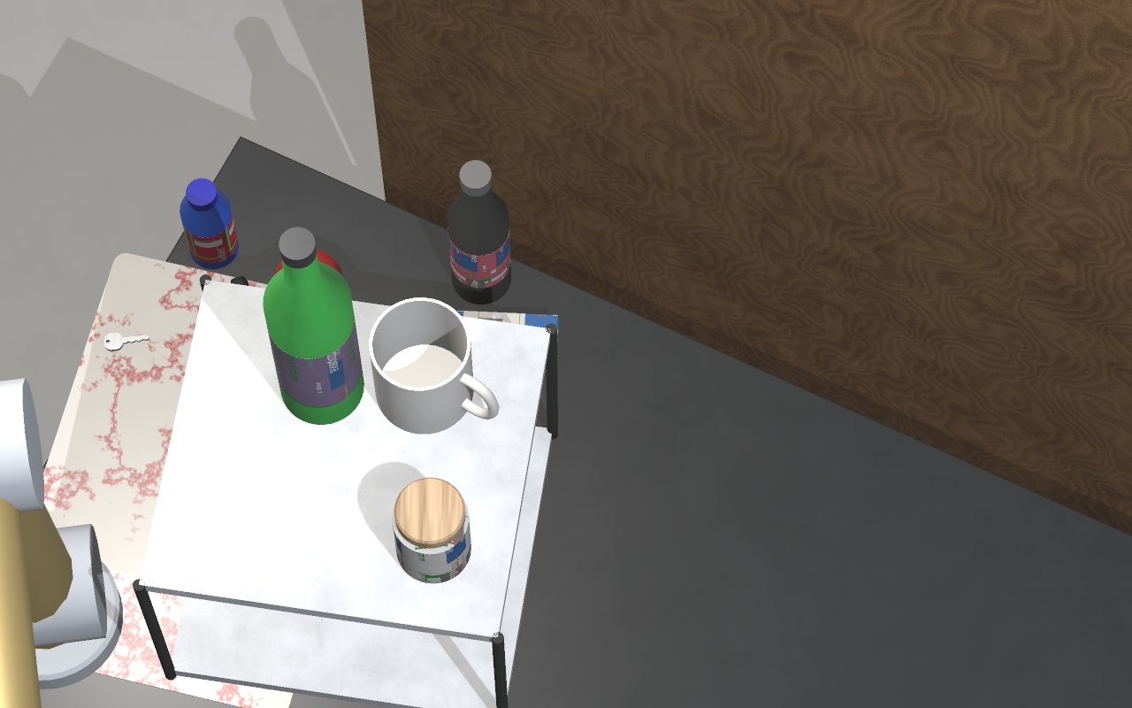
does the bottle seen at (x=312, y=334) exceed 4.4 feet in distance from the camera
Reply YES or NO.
YES

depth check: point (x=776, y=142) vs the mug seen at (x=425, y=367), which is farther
point (x=776, y=142)

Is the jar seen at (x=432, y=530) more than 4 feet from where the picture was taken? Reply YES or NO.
YES

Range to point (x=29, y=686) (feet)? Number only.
8.7

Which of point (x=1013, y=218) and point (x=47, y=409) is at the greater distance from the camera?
point (x=47, y=409)

